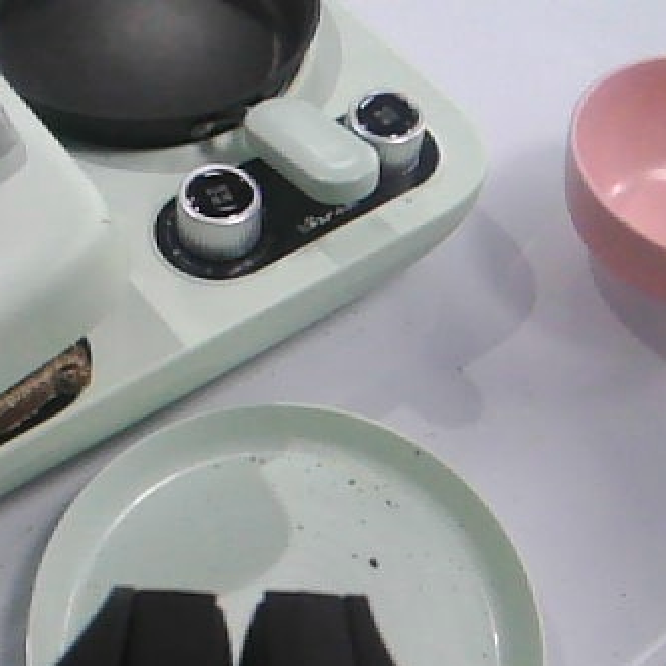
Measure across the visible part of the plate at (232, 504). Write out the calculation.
True size ≈ 18.2 cm
Edge pixels: (66, 513), (542, 639)
Size in pixels = √((542 - 66)² + (639 - 513)²) = 492 px
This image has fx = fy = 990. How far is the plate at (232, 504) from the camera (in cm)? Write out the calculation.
Distance = focal length × true size / size in pixels = 990 × 18.2 / 492 = 36.6 cm
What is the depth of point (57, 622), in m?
0.36
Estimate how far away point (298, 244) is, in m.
0.40
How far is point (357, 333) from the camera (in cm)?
45.2
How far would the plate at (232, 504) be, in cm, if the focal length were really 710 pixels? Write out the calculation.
Distance = focal length × true size / size in pixels = 710 × 18.2 / 492 = 26.3 cm
